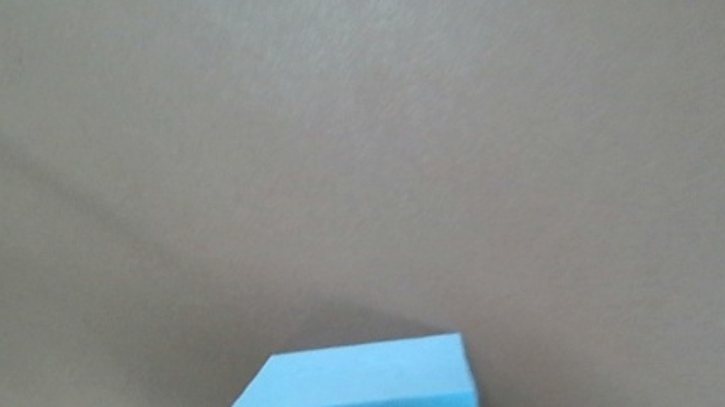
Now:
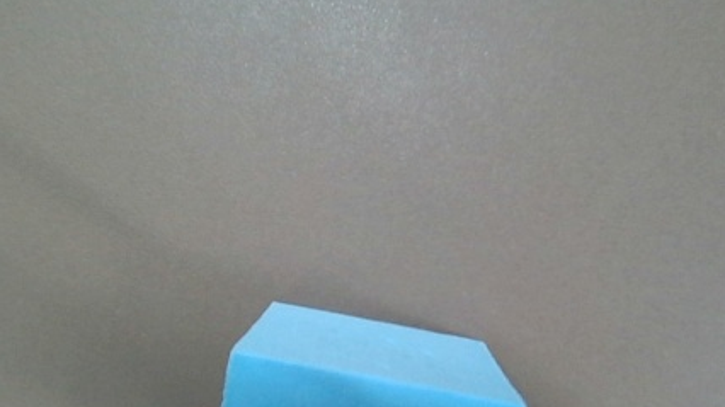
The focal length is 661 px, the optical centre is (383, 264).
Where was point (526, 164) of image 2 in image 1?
[475, 207]
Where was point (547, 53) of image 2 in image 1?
[485, 107]
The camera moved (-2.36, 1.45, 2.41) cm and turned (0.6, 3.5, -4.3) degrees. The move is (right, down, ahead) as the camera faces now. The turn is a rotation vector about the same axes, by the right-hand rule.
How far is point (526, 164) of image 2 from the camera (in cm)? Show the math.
Match in image 1: (475, 207)
Lens distortion: small
With the camera's turn undone = (475, 207) rotated by (-0.6, -3.5, 4.3) degrees = (438, 220)
Disparity in x = 438 - 526 = -88 px
Pixels from centre = 438 - 383 = 55 px
Depth = (focal length * move right - pixels from centre * move ahead) / disparity = (661 * (-2.36) - 55 * 2.41) / (-88) = (-1559.96 - 132.55) / (-88) = -1692.51 / (-88) = 19.2 cm
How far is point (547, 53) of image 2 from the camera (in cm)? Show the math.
Match in image 1: (485, 107)
Lens distortion: small
With the camera's turn undone = (485, 107) rotated by (-0.6, -3.5, 4.3) degrees = (455, 122)
Disparity in x = 455 - 547 = -92 px
Pixels from centre = 455 - 383 = 72 px
Depth = (focal length * move right - pixels from centre * move ahead) / disparity = (661 * (-2.36) - 72 * 2.41) / (-92) = (-1559.96 - 173.52) / (-92) = -1733.48 / (-92) = 18.8 cm
